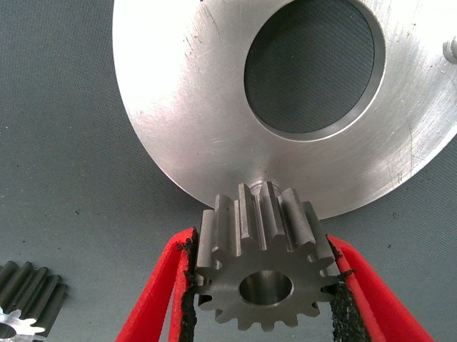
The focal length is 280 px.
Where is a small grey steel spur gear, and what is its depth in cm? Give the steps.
Pixel: (265, 267)
Edges: (197, 256), (333, 256)
Apparent size = 333 - 197 = 136 px
Physical size ~ 3.6 cm
Distance from the camera = focal length * physical size / apparent size = 280 * 3.6 / 136 = 7.4 cm
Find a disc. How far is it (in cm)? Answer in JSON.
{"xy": [181, 50], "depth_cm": 8.9}
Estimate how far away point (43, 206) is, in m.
0.125
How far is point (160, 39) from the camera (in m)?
0.087
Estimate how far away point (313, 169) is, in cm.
11.5
